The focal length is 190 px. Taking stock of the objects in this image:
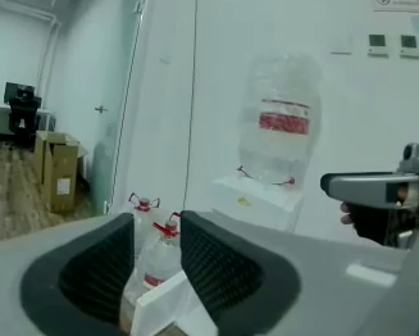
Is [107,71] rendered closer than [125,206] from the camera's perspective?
No

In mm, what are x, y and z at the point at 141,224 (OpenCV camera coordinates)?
(-387, 345, 1113)

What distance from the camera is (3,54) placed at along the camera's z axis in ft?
6.481

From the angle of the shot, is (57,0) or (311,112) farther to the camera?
(57,0)

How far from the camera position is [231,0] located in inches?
34.39

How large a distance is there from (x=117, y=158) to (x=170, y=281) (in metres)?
0.736

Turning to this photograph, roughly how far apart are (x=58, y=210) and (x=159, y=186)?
3.622ft

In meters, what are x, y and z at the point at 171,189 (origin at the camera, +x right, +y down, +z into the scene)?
(-0.242, 0.141, 1.248)

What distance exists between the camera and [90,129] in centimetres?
190.7

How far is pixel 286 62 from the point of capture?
0.566m

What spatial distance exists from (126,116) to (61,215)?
1252 mm

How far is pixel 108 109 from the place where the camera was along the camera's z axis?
1.631 meters

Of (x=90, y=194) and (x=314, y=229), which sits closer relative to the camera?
(x=314, y=229)

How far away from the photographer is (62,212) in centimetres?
152.0

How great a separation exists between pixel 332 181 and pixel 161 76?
120.1cm

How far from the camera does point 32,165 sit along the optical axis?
85.37 inches

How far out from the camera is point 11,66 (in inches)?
86.49

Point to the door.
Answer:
(170,310)
